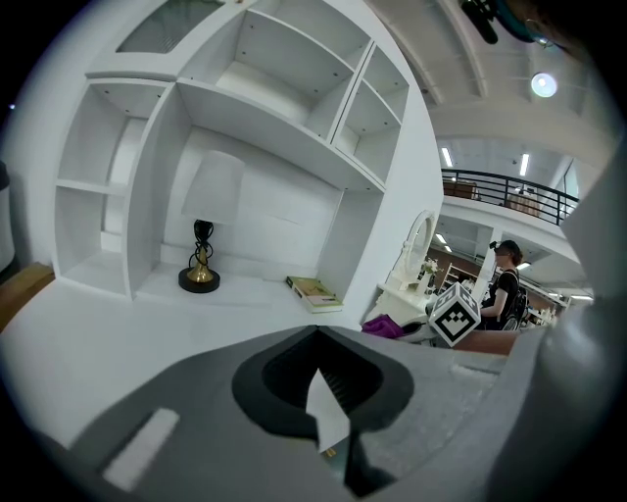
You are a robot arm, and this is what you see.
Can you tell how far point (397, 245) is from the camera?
Approx. 117.9cm

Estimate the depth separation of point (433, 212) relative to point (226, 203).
Approx. 99.7cm

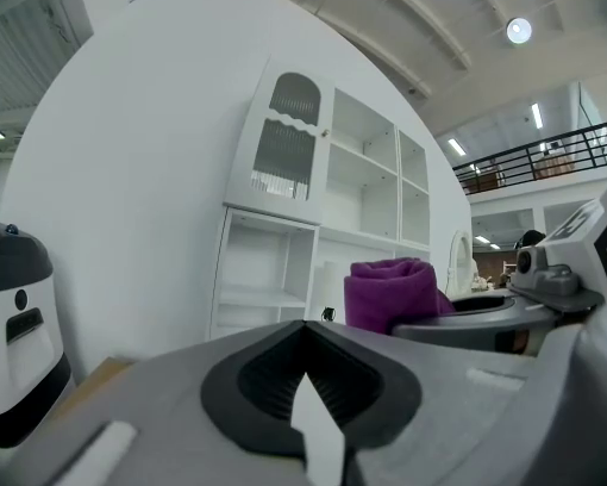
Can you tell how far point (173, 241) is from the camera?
Approx. 59.0cm

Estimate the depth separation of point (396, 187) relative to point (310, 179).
Approx. 20.3cm

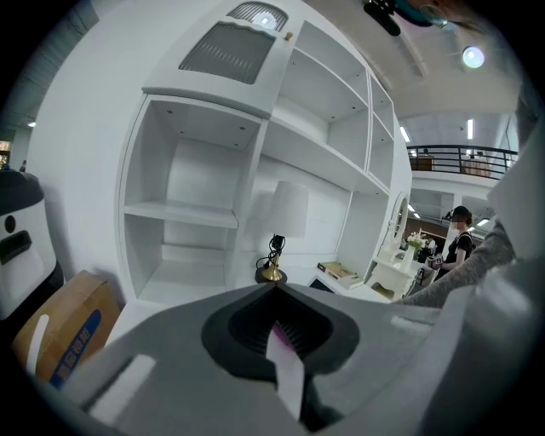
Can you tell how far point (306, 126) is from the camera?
Approx. 53.3cm

